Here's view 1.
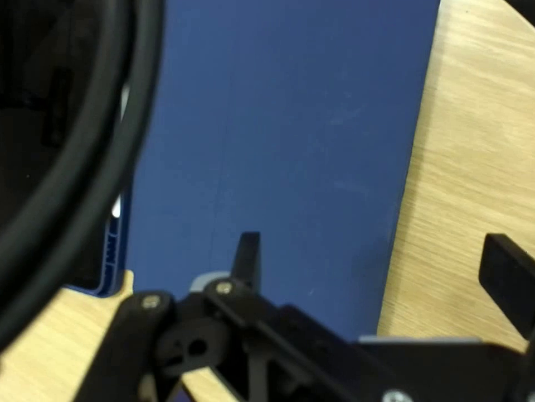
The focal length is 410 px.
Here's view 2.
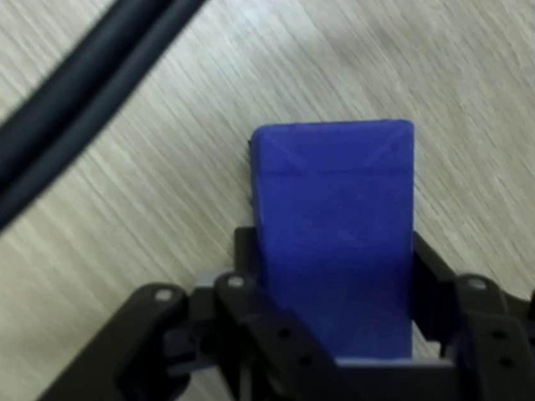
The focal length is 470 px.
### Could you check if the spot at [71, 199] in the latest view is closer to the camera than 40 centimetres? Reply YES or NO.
YES

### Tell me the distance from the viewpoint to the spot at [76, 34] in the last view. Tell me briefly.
Somewhere near 16.0 centimetres.

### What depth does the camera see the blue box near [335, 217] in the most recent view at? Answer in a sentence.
The camera is 14.8 centimetres from the blue box near [335, 217] in the most recent view.

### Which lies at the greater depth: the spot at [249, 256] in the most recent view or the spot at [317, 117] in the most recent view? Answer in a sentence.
The spot at [317, 117] in the most recent view is more distant.

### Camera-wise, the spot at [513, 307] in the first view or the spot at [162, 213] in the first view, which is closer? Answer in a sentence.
The spot at [513, 307] in the first view is the nearer one.

